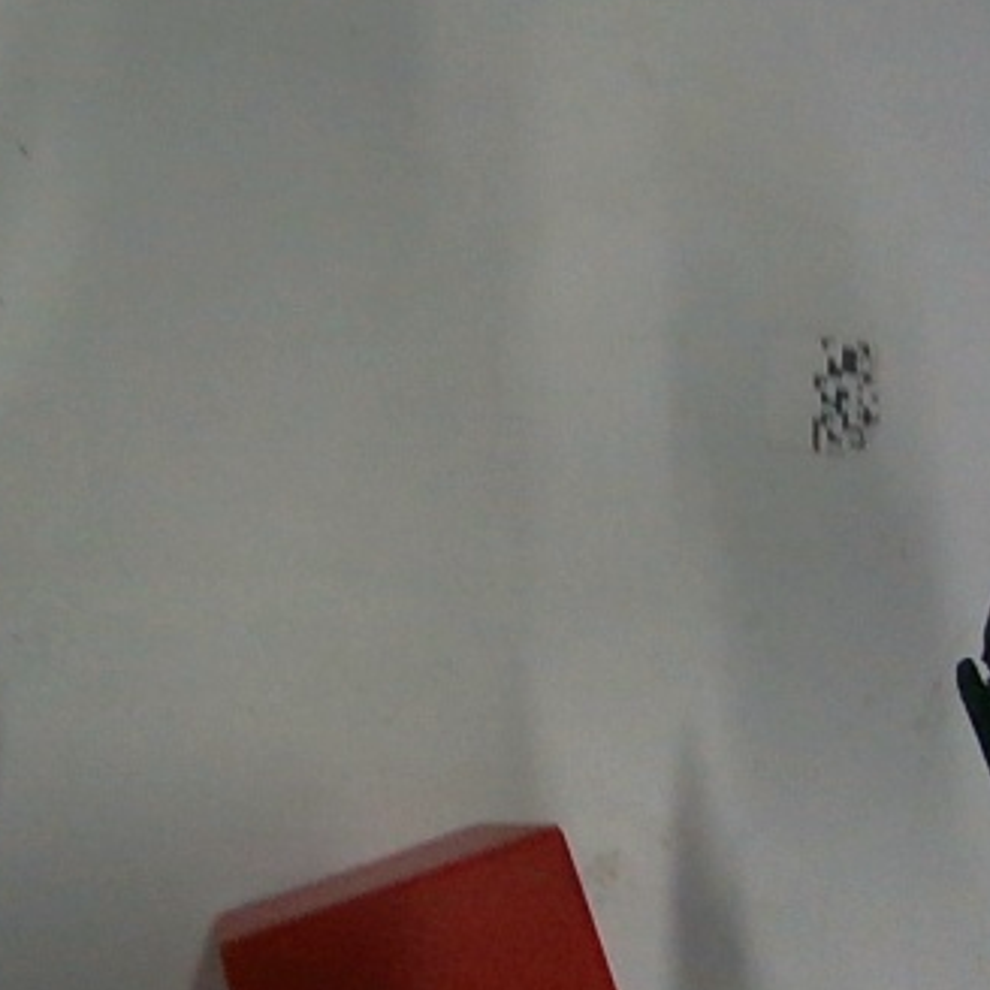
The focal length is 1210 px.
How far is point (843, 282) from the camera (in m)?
0.19
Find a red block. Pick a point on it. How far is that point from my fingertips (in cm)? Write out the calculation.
Where the fingertips would meet: at (472, 592), depth: about 10.1 cm
Red block: at (424, 934), depth: about 12.1 cm
Ahead = object depth - fingertip depth = 12.1 - 10.1 = 2.0 cm
Right of the fingertips: about -0.3 cm
Down from the fingertips: about 3.9 cm
Distance = sqrt(ahead^2 + right^2 + down^2) = sqrt(2.0^2 + (-0.3)^2 + 3.9^2) = 4.4 cm
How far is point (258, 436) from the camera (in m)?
0.16
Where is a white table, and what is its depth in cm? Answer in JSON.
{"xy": [342, 25], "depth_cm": 19.4}
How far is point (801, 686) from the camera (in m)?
0.16
